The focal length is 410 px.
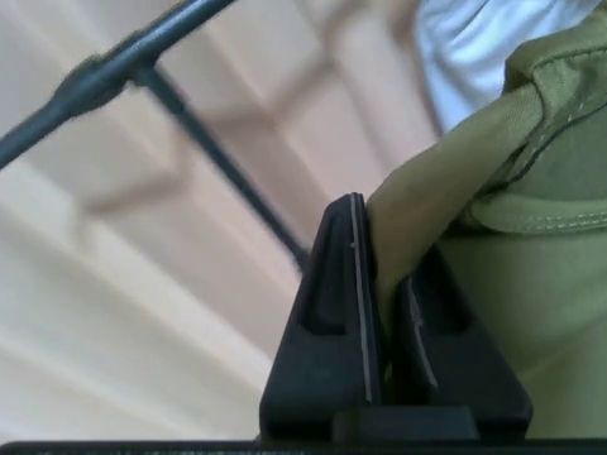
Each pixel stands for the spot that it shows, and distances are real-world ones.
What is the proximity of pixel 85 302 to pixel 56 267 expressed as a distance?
7.6cm

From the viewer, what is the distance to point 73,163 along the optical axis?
53.9 centimetres

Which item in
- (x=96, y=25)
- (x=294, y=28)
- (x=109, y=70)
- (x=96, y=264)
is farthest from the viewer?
(x=96, y=264)

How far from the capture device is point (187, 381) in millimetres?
835

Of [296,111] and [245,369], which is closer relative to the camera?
[296,111]

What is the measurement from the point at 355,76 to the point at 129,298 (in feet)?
1.665

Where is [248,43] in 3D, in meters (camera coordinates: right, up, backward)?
(-0.072, 0.243, -0.555)

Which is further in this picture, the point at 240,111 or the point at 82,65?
the point at 240,111

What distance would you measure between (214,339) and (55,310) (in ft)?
0.838

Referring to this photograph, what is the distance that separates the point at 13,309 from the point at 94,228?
8.20 inches

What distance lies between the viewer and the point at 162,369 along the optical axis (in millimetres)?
798

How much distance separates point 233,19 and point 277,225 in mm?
277

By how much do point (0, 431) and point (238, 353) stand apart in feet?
1.448

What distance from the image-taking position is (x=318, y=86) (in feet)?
1.924

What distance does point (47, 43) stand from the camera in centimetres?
49.8

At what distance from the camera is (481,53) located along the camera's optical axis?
1.590 ft

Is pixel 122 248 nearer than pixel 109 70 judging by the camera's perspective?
No

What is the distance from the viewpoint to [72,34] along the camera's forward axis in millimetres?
458

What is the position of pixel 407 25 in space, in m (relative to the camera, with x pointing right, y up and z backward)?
(0.142, 0.276, -0.557)

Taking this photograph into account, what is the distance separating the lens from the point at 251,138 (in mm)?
603

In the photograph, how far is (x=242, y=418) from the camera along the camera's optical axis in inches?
37.00

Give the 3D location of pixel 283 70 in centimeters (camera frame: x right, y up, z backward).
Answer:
(-2.7, 21.7, -57.6)

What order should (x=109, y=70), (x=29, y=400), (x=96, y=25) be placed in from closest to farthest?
(x=109, y=70), (x=96, y=25), (x=29, y=400)
